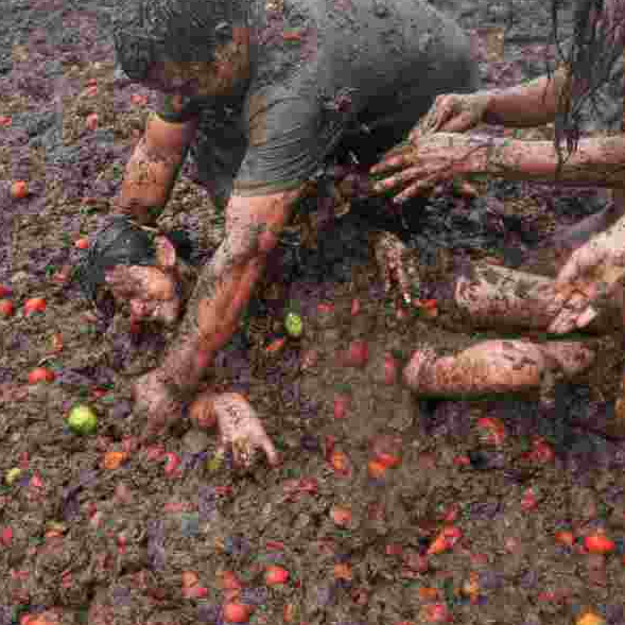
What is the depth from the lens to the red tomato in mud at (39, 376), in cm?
276.2
